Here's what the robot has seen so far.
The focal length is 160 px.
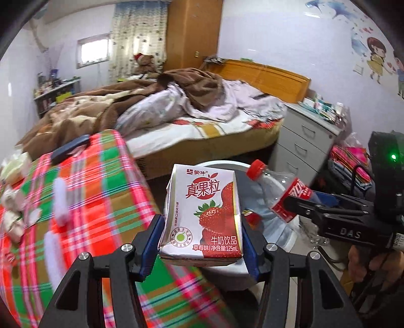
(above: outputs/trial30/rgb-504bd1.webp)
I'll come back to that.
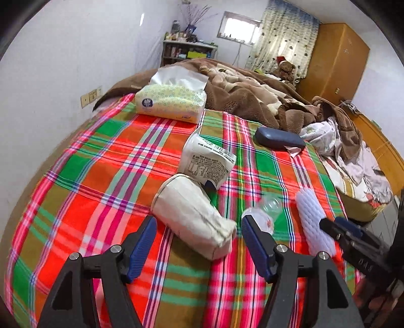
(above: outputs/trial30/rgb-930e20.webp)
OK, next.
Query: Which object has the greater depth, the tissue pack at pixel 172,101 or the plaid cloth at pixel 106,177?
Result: The tissue pack is further away.
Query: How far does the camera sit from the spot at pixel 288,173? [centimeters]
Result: It's about 25.9 centimeters away.
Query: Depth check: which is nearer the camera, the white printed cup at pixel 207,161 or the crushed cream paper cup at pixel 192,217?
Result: The crushed cream paper cup, I think.
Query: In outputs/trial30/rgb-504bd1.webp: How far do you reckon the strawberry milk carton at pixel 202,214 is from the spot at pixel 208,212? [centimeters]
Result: 0.5 centimeters or so.
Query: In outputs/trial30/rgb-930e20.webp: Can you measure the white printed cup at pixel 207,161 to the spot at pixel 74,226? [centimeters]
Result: 16.9 centimeters or so.
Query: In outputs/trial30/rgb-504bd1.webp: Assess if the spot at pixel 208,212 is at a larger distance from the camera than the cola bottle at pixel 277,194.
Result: No.
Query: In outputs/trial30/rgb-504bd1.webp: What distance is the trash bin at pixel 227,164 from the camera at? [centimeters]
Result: It's roughly 33.7 centimeters from the lens.
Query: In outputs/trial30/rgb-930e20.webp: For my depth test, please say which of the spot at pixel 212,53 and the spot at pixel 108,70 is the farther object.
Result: It would be the spot at pixel 212,53.
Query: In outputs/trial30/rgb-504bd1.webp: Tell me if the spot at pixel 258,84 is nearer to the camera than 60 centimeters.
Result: No.
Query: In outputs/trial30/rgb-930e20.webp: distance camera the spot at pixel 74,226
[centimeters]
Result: Maybe 12.3 centimeters.
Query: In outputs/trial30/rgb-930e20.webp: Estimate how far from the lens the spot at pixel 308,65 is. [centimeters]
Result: Maybe 147.0 centimeters.
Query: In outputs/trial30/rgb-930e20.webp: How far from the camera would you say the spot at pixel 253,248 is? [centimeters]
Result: Close to 8.2 centimeters.
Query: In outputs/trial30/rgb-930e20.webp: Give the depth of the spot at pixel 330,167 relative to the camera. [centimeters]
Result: Roughly 55.9 centimeters from the viewpoint.
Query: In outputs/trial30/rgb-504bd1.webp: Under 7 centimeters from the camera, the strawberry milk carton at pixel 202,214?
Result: No.
